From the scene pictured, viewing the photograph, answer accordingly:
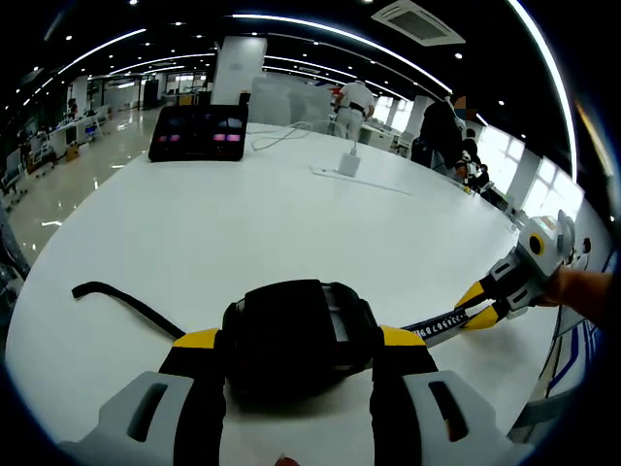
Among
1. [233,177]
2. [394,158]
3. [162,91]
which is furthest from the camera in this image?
[162,91]

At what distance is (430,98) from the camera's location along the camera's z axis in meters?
4.070

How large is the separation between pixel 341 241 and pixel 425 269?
0.136m

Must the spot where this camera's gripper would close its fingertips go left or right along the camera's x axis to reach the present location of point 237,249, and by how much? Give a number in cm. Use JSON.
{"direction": "left", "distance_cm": 7.7}

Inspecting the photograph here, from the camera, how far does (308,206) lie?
322 millimetres

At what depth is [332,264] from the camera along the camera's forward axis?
0.230 metres

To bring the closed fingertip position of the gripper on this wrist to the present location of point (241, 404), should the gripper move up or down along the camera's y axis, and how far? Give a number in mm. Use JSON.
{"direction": "down", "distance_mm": 54}

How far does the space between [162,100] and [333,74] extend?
4.819 meters

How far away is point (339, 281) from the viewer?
21.1 centimetres

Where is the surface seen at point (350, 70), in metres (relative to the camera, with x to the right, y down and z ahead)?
(1.339, -4.854, 4.461)

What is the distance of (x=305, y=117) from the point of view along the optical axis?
972 millimetres

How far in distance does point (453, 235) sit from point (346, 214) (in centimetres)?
28.2

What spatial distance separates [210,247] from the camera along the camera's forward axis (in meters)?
0.206

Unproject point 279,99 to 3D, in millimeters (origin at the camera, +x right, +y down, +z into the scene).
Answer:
(-130, -708, 891)

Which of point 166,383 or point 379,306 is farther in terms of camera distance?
point 379,306

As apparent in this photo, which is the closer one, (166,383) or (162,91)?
(166,383)

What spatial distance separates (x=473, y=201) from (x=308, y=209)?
108.9 cm

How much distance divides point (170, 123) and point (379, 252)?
510 millimetres

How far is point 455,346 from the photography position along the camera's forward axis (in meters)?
0.161

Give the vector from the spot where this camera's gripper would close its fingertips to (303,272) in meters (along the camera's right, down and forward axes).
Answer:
(-0.005, -0.021, 0.095)

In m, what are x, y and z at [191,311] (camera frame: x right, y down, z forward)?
(-0.095, 0.063, 0.145)

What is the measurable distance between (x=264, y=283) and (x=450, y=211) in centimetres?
61.6

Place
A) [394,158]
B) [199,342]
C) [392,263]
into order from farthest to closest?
[394,158] → [392,263] → [199,342]

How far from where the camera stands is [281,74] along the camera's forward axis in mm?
4772

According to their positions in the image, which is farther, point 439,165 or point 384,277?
point 439,165

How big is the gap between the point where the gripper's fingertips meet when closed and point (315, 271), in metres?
0.103

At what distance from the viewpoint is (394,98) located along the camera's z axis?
4.922 meters
